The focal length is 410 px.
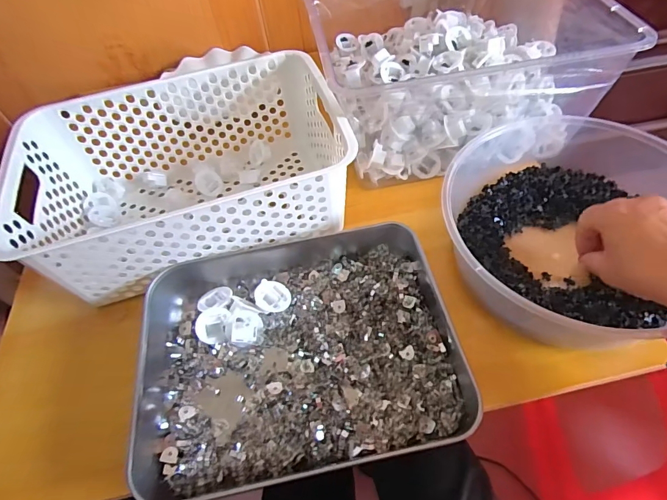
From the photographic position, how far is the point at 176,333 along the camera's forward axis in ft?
1.250

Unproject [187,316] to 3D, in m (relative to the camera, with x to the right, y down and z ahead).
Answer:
(-0.141, 0.064, 0.399)

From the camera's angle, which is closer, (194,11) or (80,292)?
(80,292)

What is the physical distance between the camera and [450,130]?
16.82 inches

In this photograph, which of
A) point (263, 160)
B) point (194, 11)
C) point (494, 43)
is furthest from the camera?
point (194, 11)

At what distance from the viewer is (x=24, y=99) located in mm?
683

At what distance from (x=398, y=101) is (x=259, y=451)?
1.196 ft

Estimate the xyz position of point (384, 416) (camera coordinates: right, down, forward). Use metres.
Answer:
(0.040, 0.132, 0.321)

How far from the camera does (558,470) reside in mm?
580

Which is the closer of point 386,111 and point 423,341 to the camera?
point 423,341

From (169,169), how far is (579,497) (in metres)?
0.697

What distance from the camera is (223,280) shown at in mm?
416

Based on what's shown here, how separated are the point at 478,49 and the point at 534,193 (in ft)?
0.594

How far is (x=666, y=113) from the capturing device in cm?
116.7

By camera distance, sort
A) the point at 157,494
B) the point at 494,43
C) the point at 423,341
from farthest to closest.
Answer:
the point at 494,43, the point at 423,341, the point at 157,494

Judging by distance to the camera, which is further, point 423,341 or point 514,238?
point 514,238

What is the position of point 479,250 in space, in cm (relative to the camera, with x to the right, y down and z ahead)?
(14.3, 0.0, 39.1)

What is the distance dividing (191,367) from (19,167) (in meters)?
0.249

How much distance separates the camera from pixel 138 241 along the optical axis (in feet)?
1.130

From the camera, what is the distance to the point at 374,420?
0.321 meters

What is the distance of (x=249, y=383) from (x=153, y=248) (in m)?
0.143

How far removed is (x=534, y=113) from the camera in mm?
472

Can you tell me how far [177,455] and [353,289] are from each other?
199mm
